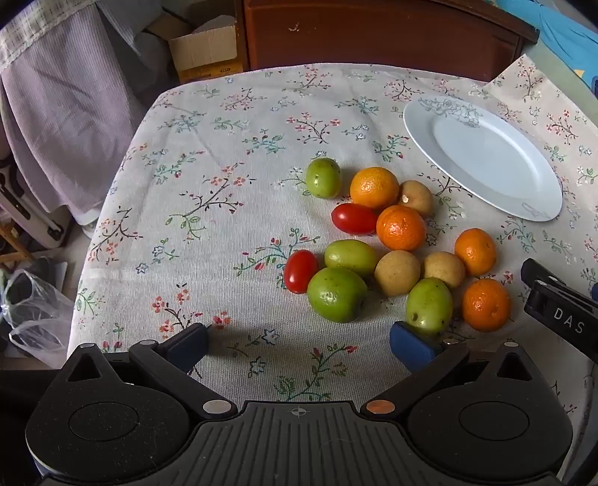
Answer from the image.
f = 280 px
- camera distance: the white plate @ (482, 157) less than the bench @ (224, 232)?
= no
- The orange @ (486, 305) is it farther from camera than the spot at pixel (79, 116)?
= no
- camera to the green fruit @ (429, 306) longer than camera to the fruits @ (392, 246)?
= no
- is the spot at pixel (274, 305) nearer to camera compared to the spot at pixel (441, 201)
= yes
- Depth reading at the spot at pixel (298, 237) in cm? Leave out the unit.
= 18.6
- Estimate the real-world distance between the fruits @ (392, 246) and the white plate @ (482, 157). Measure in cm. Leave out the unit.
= 17.9
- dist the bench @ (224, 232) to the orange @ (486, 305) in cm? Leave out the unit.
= 17.4
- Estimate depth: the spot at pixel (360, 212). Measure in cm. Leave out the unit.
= 17.7
